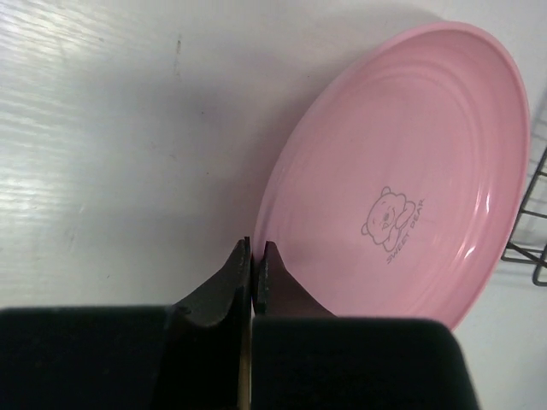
Find the real distance, not the image one, between the pink plate at (402, 171) and the spot at (530, 21). Give it in mm. A rough figure will do. Use a full sentence.
=> The 3D distance between the pink plate at (402, 171) and the spot at (530, 21) comes to 141 mm.
Report the depth value at the pink plate at (402, 171). Give it in mm. A rough figure will do. Use a full sentence.
=> The pink plate at (402, 171) appears at a camera distance of 191 mm.
is the spot at (43, 289) more distant from the lens than the spot at (443, 238)
=> no
depth check: the spot at (530, 21) beyond the spot at (86, 72)?
=> yes
does the spot at (197, 56) sit closer to the lens than the spot at (431, 231) does
=> yes
Find the distance between the spot at (70, 280) and the camera. Give it in mm. A rough figure will do. Use a full sentence.
=> Looking through the camera, the spot at (70, 280) is about 154 mm away.
